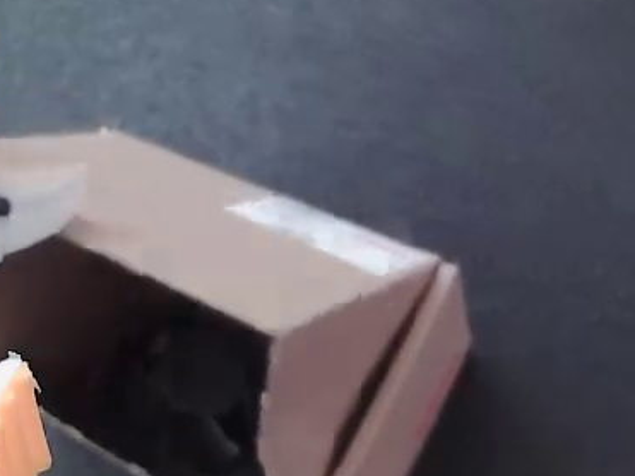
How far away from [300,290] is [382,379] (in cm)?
6.2

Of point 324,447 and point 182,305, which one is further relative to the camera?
point 182,305

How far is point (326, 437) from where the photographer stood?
0.321 metres

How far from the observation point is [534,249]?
1.490ft

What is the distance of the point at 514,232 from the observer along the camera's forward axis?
460 mm

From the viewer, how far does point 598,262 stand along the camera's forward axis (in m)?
0.444

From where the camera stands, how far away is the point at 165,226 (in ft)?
1.121

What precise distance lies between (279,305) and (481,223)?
0.198m

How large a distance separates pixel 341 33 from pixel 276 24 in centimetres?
4.2

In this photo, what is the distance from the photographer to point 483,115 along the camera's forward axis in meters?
0.495

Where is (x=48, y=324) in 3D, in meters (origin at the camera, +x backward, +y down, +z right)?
(-0.408, 0.039, -0.122)

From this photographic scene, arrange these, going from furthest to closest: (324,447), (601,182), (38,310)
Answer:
(601,182)
(38,310)
(324,447)

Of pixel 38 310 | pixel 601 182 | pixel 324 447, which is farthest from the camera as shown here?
pixel 601 182

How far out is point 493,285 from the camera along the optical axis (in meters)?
0.450

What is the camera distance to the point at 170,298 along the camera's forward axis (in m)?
0.459

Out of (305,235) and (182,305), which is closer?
(305,235)

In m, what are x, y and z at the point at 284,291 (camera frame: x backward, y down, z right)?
(-0.303, 0.017, -0.010)

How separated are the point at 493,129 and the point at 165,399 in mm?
220

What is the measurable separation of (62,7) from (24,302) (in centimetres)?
28.3

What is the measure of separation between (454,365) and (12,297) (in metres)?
0.196

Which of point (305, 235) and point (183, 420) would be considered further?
point (183, 420)

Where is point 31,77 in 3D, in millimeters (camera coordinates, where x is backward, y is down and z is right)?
(-575, -103, -186)

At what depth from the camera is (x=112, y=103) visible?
1.802 ft
